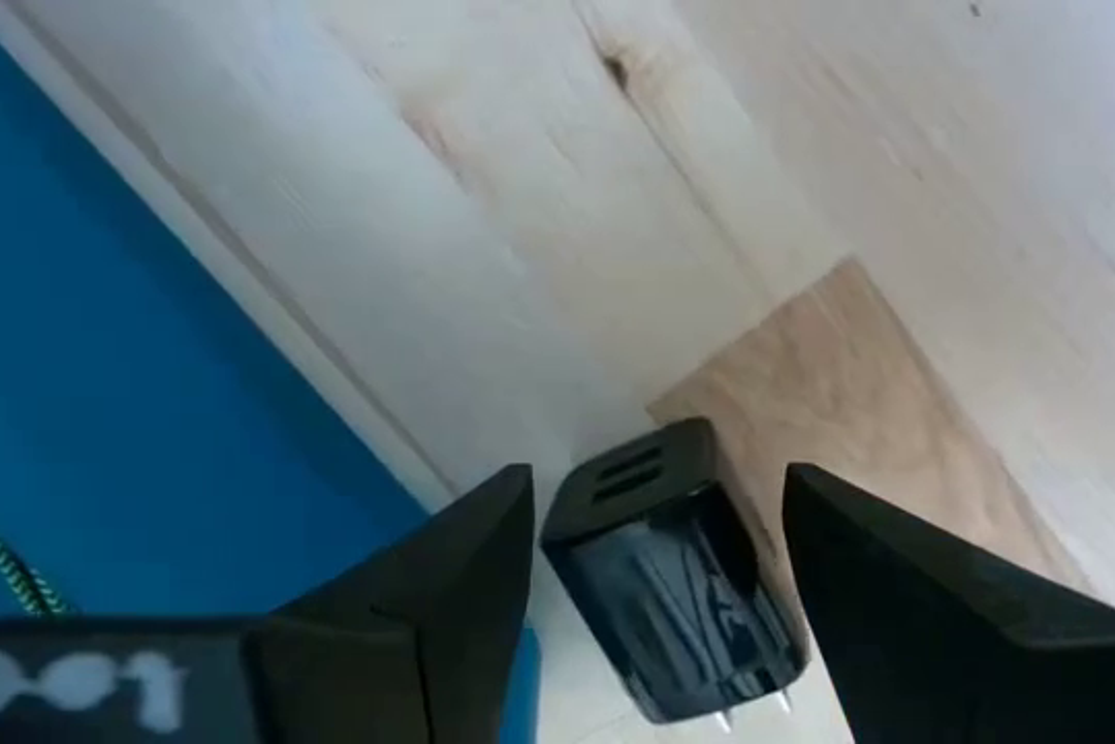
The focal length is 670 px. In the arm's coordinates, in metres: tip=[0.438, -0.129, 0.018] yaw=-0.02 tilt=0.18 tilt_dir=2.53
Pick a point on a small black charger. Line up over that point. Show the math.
Small black charger: at (665, 575)
Where the gripper would land: (666, 494)
Error right in the image ≈ 0.000 m
Error up in the image ≈ -0.008 m
Image right, in the arm's axes = (cos(yaw), sin(yaw)) = (cos(-0.02), sin(-0.02)) = (1.000, -0.020)
Image up, in the arm's axes = (-sin(yaw), cos(yaw)) = (0.020, 1.000)
Move = error right × image right + error up × image up = 0.000 × (1.000, -0.020) + (-0.008) × (0.020, 1.000) = (0.000, -0.008) m
Goal = tip + move = (0.438, -0.129) + (0.000, -0.008) = (0.438, -0.137) m
Distance to move = √(0.000² + (-0.008)²) = 0.008 m
Already lined up (within 0.02 m)? 0.008 < 0.02, so yes
